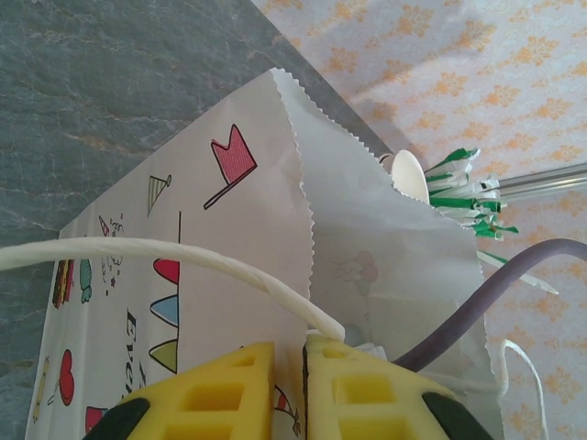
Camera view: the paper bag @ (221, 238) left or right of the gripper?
Left.
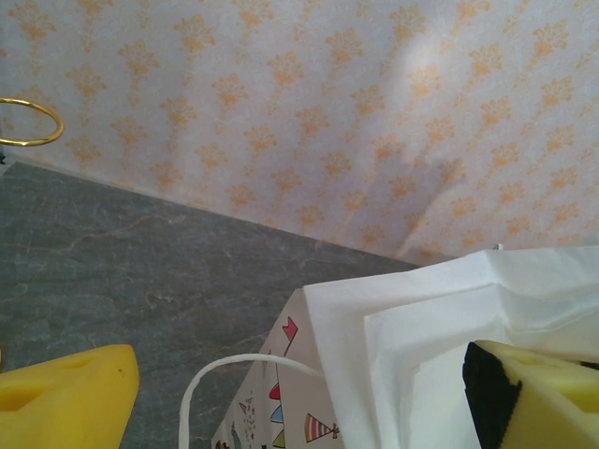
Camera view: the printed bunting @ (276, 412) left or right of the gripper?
Left.
